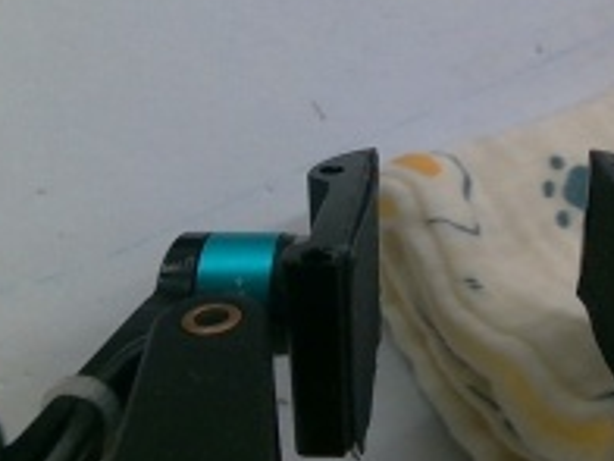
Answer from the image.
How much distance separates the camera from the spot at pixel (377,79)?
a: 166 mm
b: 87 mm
a: 166 mm
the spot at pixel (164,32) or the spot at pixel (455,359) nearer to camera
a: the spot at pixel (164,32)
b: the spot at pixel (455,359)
b: the spot at pixel (455,359)
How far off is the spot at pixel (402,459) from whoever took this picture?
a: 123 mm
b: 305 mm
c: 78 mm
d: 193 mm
a: 123 mm
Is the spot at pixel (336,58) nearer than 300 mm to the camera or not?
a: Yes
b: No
a: Yes
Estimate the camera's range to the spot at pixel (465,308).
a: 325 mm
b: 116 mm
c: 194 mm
b: 116 mm
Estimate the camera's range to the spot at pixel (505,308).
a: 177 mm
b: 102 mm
b: 102 mm
